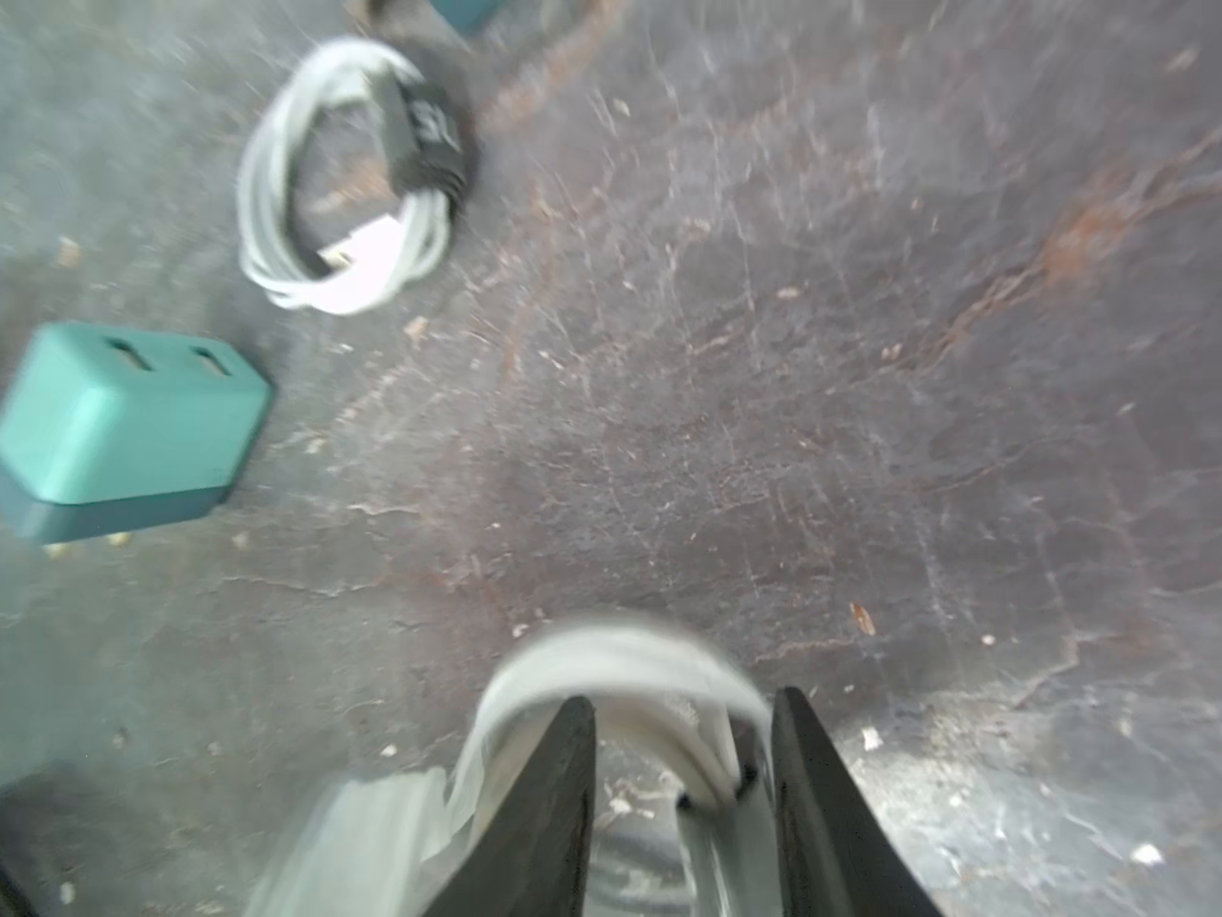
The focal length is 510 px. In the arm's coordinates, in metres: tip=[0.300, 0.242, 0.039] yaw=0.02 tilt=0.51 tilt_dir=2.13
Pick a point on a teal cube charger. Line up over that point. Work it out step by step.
Teal cube charger: pixel (121, 434)
Where the gripper would land: (712, 671)
Offset right in the image ≈ -0.135 m
Offset up in the image ≈ 0.052 m
Image right, in the arm's axes = (cos(yaw), sin(yaw)) = (cos(0.02), sin(0.02)) = (1.000, 0.020)
Image up, in the arm's axes = (-sin(yaw), cos(yaw)) = (-0.020, 1.000)
Move = offset right × image right + offset up × image up = -0.135 × (1.000, 0.020) + 0.052 × (-0.020, 1.000) = (-0.136, 0.049) m
Goal = tip + move = (0.300, 0.242) + (-0.136, 0.049) = (0.164, 0.291) m
Length of the move = √((-0.136)² + 0.049²) = 0.145 m
Lined up before the move (within 0.02 m)? 0.145 ≥ 0.02, so no
